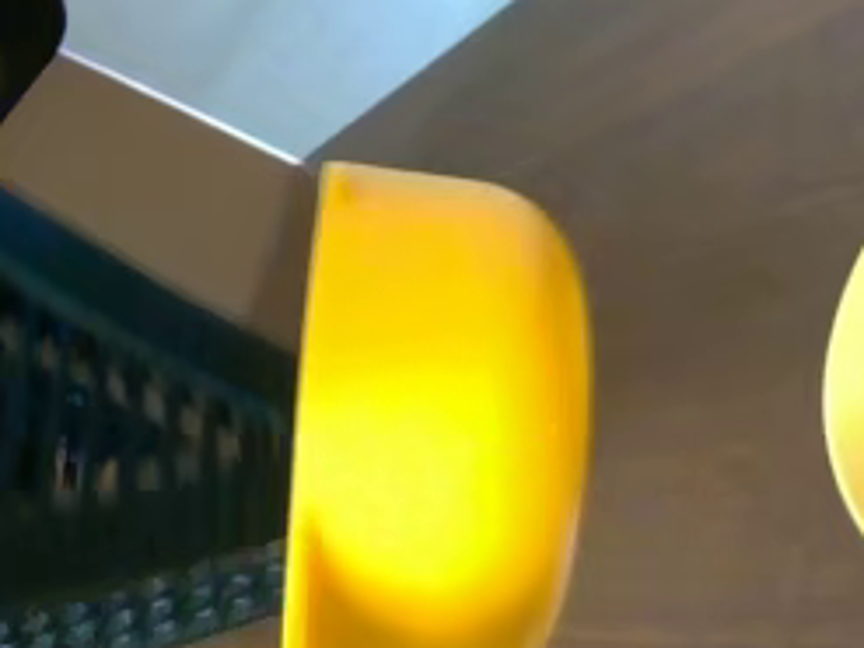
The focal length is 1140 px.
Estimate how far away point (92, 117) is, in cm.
97.2
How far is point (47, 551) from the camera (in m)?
0.13
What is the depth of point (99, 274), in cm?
13.9
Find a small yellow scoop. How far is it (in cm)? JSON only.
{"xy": [442, 352], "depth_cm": 9.8}
